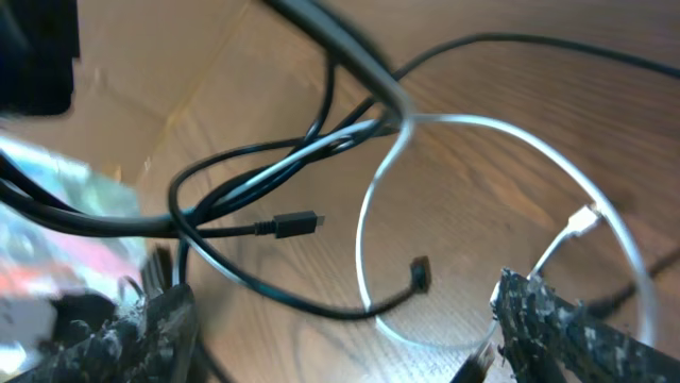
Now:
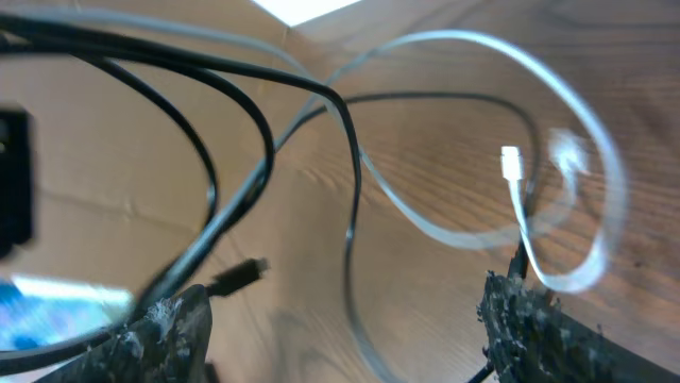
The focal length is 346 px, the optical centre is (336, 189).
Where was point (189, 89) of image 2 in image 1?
out of view
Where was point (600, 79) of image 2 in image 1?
[636, 20]
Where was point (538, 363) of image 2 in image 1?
on the gripper
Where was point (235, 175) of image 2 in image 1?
[220, 68]
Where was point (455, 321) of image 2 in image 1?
[418, 236]
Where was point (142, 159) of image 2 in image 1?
[120, 25]
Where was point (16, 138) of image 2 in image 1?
moved
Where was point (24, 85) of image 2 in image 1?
out of view
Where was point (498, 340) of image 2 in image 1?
on the gripper
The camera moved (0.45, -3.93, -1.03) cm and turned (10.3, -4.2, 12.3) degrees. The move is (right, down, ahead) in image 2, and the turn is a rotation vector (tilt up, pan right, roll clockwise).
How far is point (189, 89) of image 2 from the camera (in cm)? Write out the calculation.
Same point in image 1: out of view, so can't triangulate
Depth ≈ 83.7 cm
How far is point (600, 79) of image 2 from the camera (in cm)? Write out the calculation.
Same point in image 1: (636, 20)
Lens distortion: small
Without the rotation = (636, 20) rotated by (-10.3, 4.2, -12.3) degrees = (618, 24)
Disparity in y = 24 − 79 = -55 px
Pixels from centre = 24 − 189 = -165 px
Depth = (focal length × move down − pixels from centre × move ahead) / disparity = (346 × (-3.93) − (-165) × (-1.03)) / (-55) = (-1359.78 − 169.95) / (-55) = -1529.73 / (-55) = 27.8 cm
